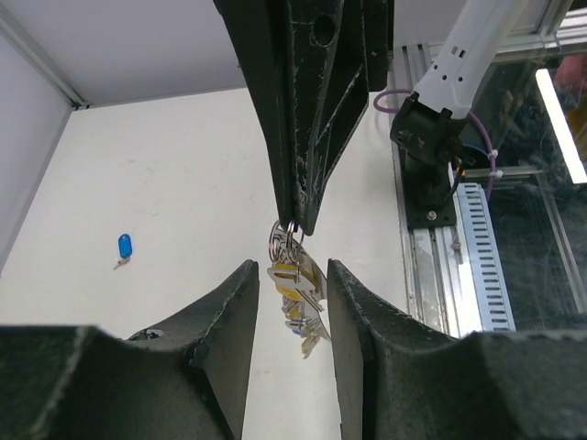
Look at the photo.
### depth of pixel (5, 113)
Options: 155 cm | 104 cm | 70 cm | 47 cm
70 cm

### If I drew a straight line from pixel (5, 113) to pixel (562, 322), how long would it be?
Options: 100 cm | 47 cm
100 cm

### Pixel (377, 241) — depth?
Options: 97 cm | 53 cm
53 cm

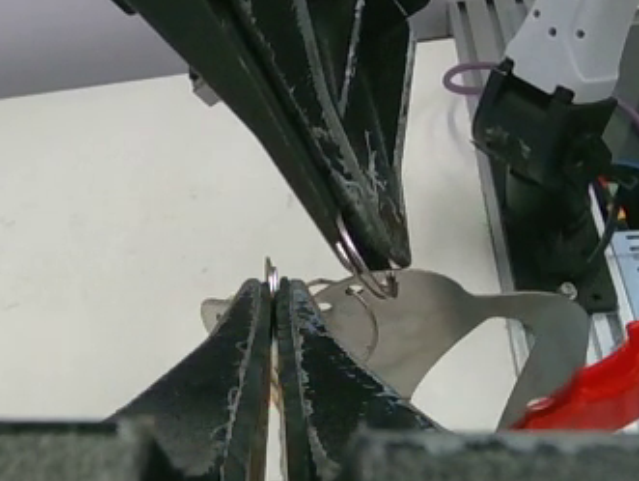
### depth of pixel (257, 93)
Options: 9 cm | 17 cm | 33 cm | 5 cm
17 cm

### If I drew a straight line from pixel (136, 207) to pixel (207, 228), how long would it be?
Options: 8 cm | 6 cm
8 cm

### Pixel (373, 404) — depth?
Options: 3 cm | 9 cm | 5 cm
9 cm

